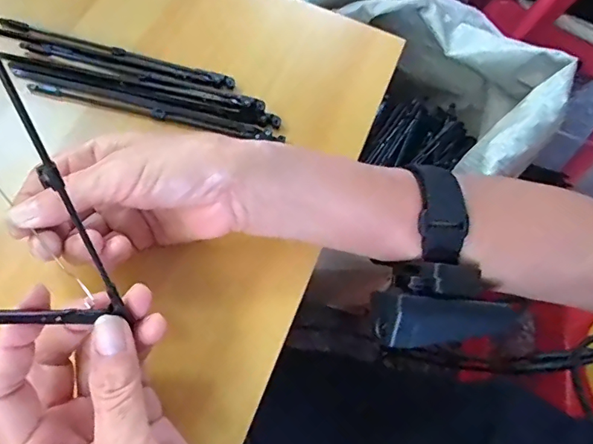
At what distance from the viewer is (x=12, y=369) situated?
0.588 feet

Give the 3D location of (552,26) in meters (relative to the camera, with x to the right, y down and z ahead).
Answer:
(0.372, -0.288, 0.728)

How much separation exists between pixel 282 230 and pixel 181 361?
0.091m

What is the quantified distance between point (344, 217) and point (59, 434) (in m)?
0.171

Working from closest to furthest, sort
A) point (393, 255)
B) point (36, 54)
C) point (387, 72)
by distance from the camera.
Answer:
1. point (393, 255)
2. point (36, 54)
3. point (387, 72)

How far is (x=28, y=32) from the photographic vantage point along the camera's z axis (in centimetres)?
31.4

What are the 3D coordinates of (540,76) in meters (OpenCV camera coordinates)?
(0.234, -0.142, 0.481)

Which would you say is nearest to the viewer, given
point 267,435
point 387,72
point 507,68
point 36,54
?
point 36,54

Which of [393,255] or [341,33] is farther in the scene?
[341,33]

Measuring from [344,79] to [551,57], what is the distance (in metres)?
0.230

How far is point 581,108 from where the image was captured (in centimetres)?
110.4

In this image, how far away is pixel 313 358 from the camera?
0.426m

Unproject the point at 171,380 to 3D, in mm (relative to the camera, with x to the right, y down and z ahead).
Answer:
(-68, 85, 248)

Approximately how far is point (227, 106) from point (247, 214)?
0.100 m

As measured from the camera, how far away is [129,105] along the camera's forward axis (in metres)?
0.305

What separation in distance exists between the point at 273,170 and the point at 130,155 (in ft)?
0.236

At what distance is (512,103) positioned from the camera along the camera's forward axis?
527 millimetres

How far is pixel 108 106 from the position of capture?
0.993 ft

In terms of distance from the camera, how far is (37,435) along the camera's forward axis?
7.29 inches

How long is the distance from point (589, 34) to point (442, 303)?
25.53 inches

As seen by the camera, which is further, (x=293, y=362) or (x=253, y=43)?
(x=293, y=362)

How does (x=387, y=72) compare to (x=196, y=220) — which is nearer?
(x=196, y=220)

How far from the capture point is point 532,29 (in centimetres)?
75.9
